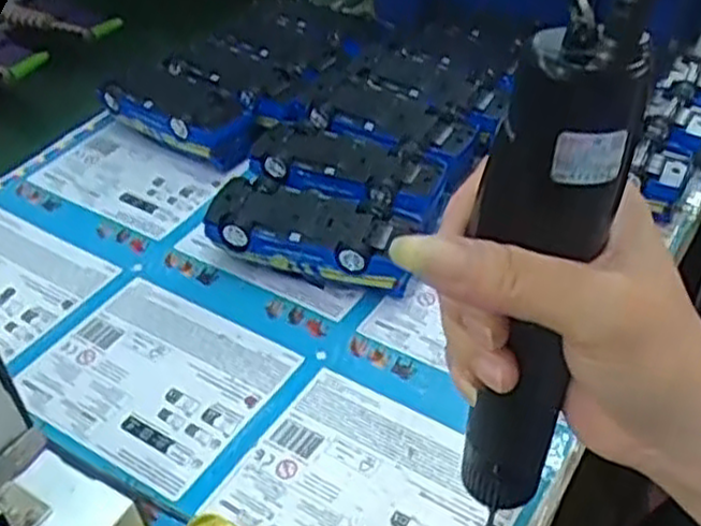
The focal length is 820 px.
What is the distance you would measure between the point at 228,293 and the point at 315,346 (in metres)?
0.074

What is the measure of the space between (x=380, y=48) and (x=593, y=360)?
446 mm

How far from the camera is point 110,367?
47.0 centimetres

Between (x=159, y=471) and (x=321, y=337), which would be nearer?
(x=159, y=471)

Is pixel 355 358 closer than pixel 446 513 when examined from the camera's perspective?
No

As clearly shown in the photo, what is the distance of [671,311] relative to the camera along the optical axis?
0.847ft

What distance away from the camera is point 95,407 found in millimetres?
448

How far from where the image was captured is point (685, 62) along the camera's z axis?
24.02 inches

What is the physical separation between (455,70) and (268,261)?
235 mm

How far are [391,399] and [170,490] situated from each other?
12.2cm

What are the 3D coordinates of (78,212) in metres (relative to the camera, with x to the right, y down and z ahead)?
(-0.190, -0.036, 0.579)

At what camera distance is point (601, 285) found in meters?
0.243

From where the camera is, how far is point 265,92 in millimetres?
609

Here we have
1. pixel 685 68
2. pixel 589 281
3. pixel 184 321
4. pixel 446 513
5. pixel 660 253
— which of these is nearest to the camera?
pixel 589 281

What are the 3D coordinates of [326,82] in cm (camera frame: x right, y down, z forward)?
(-1.8, -13.5, 61.0)

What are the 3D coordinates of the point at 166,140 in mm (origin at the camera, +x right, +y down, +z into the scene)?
(-134, -90, 600)

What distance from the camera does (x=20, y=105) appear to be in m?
0.794

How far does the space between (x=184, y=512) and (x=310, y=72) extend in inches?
14.27

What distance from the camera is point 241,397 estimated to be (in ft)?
1.468

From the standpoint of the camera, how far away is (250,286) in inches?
20.28

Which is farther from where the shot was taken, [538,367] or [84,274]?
[84,274]

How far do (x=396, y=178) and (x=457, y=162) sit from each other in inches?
2.14

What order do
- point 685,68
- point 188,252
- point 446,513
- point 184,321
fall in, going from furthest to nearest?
point 685,68
point 188,252
point 184,321
point 446,513
